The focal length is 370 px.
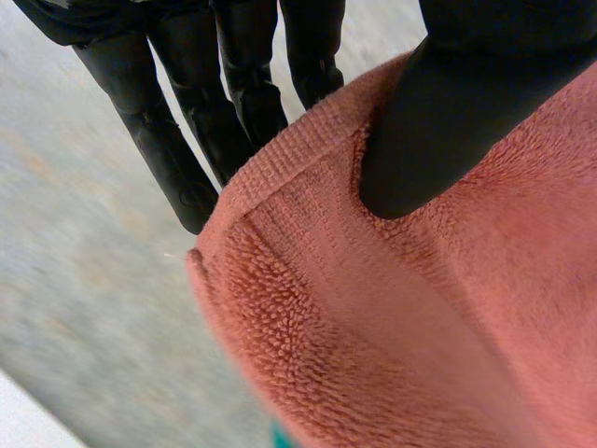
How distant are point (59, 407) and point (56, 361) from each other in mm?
66

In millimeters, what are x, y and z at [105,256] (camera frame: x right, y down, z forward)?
(-291, 44, 547)

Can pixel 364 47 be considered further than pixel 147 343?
Yes

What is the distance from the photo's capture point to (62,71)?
54.0cm

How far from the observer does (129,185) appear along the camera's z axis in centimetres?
56.0

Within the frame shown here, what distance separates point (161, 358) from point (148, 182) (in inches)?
10.79

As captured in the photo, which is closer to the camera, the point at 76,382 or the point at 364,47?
the point at 76,382

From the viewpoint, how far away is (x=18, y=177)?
0.520 metres

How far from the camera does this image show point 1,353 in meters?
0.507

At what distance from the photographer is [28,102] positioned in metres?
0.527

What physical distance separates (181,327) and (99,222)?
20.2 cm

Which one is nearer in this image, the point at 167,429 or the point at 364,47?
the point at 167,429

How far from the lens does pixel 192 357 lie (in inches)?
22.67

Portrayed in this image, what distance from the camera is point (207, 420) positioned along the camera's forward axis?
0.579 meters

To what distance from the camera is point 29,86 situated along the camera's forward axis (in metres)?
0.528

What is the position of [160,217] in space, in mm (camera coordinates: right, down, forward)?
(-216, -14, 571)

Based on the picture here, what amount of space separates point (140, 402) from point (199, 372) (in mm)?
94

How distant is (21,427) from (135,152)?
400 millimetres

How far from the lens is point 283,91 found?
632 millimetres

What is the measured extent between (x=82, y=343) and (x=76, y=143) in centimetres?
29.6

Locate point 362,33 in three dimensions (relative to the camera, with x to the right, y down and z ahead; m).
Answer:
(0.117, -0.362, 0.678)
